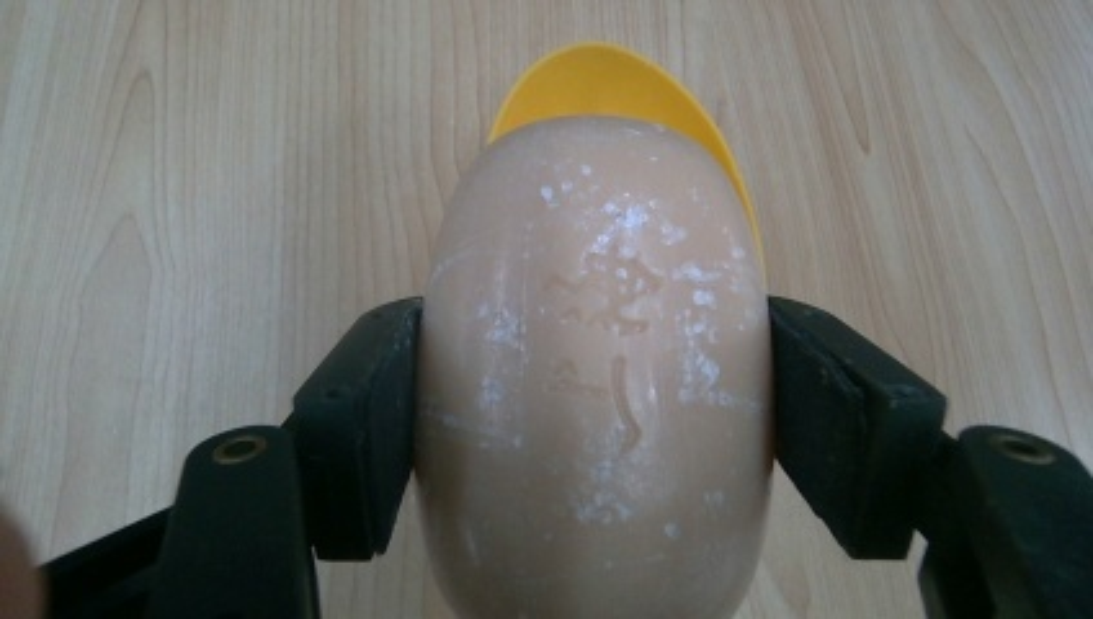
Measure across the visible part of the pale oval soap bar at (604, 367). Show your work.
True size ≈ 5.0 cm
Opposite edges: (418, 367), (769, 367)
Size in the image = 769 - 418 = 351 px
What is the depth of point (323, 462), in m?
0.066
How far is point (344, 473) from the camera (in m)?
0.066
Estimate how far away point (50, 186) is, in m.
0.199
